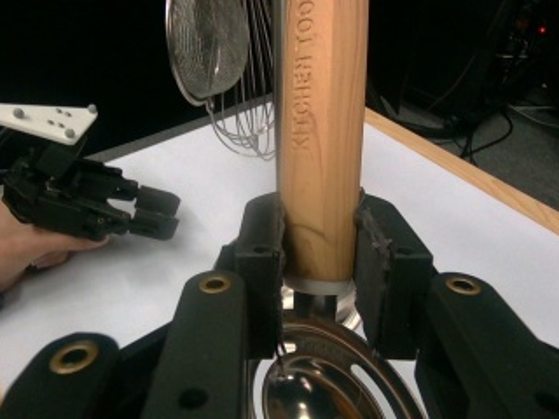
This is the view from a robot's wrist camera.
Which object lies further away from the lens, the spot at pixel 117,245 or the ladle at pixel 324,131? -> The farther one is the spot at pixel 117,245.
Depth-wise, how much farther is the spot at pixel 519,61 than the spot at pixel 175,240? -> It's 1.206 meters farther away.
How much further from the camera does the spot at pixel 133,126 appear to be than the spot at pixel 320,220? -> Estimated 1.351 meters.
